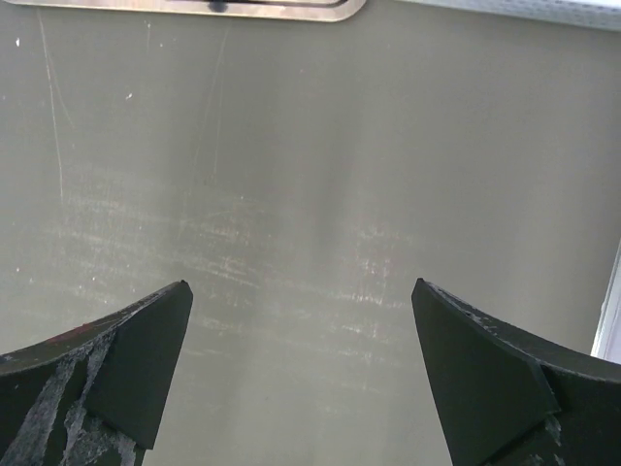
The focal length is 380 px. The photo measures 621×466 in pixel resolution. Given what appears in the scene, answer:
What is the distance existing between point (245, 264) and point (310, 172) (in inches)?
4.14

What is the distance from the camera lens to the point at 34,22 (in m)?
0.344

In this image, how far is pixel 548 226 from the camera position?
349 millimetres

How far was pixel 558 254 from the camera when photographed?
13.79 inches

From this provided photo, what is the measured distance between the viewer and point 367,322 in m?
0.359

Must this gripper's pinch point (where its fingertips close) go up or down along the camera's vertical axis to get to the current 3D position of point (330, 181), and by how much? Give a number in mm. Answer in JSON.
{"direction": "up", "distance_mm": 71}

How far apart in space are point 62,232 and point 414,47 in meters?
0.369

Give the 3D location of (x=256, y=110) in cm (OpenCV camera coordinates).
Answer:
(-4.9, -11.5, 34.6)

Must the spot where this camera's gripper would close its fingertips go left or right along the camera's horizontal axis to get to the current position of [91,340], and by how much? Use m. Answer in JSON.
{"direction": "left", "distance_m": 0.046}

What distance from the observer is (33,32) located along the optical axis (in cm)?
34.4

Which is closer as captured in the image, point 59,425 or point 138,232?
point 59,425

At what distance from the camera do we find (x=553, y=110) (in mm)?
342

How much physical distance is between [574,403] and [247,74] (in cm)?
34.7

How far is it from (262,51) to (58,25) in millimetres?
188

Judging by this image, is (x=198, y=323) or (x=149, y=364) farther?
(x=198, y=323)

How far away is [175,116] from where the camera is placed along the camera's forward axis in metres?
0.348

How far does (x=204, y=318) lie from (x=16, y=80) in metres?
0.281

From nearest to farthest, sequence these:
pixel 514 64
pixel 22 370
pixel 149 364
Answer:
pixel 22 370
pixel 149 364
pixel 514 64

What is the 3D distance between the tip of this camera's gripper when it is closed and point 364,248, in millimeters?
211

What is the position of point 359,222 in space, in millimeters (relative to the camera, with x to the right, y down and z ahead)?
(45, -12, 352)

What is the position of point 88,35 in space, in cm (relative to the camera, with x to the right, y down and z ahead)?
(-20.3, -18.4, 34.4)

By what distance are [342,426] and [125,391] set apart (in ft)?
1.040

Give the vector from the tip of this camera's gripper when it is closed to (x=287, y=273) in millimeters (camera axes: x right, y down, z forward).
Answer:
(-18, 14, 207)

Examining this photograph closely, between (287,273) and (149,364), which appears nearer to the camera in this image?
(149,364)

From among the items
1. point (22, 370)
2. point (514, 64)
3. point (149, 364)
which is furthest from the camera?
point (514, 64)

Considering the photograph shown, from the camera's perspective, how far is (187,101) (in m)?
0.347

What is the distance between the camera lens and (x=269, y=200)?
0.352 meters
